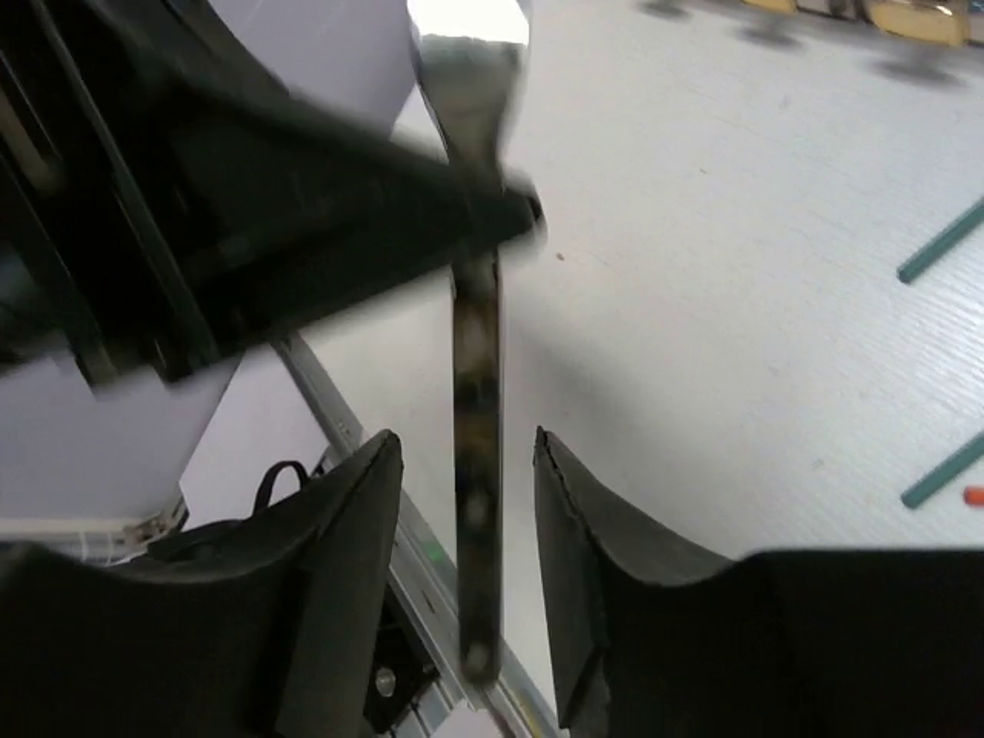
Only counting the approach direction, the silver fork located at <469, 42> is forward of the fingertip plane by 5.3 cm.
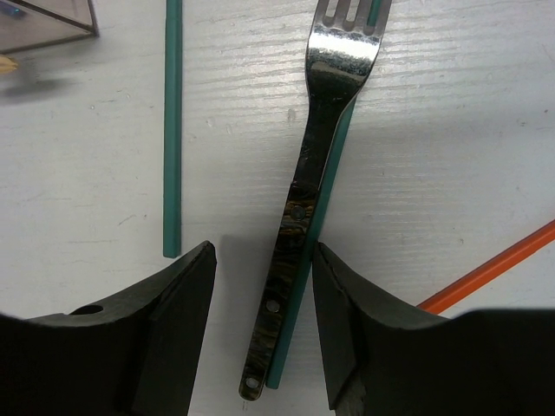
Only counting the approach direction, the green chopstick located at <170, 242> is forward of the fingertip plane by 0.9 cm.
